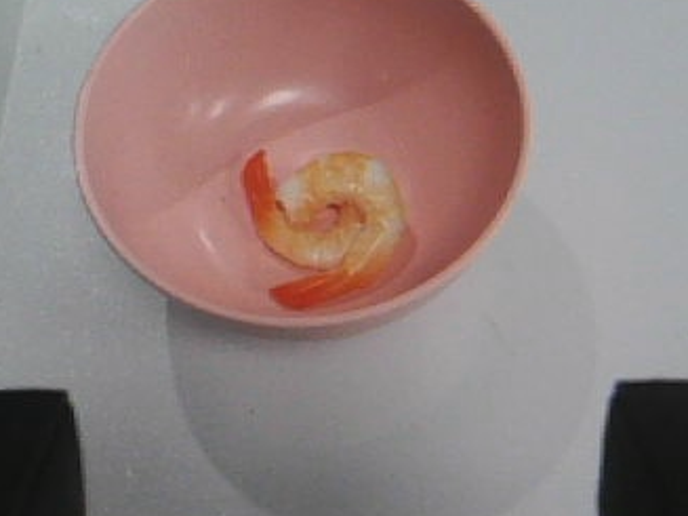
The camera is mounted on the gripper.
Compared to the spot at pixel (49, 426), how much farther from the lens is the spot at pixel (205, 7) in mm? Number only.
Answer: 233
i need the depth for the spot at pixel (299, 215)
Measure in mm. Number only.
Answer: 337
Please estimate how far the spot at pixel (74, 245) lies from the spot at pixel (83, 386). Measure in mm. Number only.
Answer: 51
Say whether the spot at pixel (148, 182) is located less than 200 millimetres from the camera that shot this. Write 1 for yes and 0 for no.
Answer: 0
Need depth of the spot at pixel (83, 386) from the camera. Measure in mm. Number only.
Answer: 333
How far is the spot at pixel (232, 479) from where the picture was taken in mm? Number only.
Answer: 319
